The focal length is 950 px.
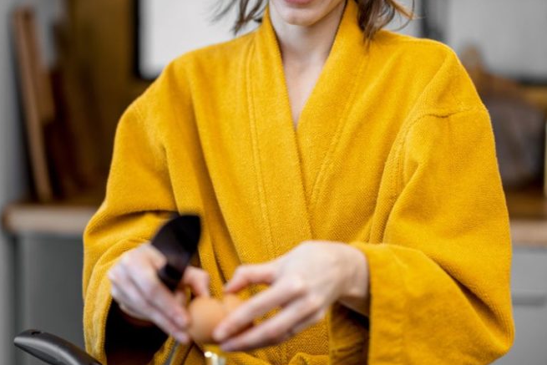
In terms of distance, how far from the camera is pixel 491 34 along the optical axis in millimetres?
2678

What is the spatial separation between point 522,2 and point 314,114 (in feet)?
5.29

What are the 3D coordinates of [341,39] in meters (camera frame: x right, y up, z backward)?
(0.09, 0.19, -1.26)

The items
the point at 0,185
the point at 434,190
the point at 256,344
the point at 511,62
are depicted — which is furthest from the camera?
the point at 511,62

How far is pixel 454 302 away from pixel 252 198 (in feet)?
1.04

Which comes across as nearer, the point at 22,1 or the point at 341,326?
the point at 341,326

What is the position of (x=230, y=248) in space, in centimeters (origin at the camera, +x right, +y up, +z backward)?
(-6, -9, -128)

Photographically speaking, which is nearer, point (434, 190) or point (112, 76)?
point (434, 190)

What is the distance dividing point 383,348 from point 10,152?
154 centimetres

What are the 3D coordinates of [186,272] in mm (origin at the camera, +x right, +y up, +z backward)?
(-92, -95, -1010)

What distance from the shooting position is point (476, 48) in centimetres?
267

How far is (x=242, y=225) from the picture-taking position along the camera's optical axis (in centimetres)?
126

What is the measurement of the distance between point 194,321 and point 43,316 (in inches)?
59.2

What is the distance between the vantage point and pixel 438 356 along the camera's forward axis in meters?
1.08

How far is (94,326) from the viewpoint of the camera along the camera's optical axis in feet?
3.86

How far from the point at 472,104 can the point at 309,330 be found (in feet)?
1.16

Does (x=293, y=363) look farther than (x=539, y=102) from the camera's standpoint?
No

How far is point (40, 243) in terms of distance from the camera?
91.7 inches

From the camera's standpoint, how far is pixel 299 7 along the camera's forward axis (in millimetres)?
1185

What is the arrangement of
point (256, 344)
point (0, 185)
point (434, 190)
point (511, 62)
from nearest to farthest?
point (256, 344), point (434, 190), point (0, 185), point (511, 62)

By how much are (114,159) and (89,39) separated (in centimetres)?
157

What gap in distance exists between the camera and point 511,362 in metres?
2.26

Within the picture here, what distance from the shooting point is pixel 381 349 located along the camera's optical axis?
40.3 inches
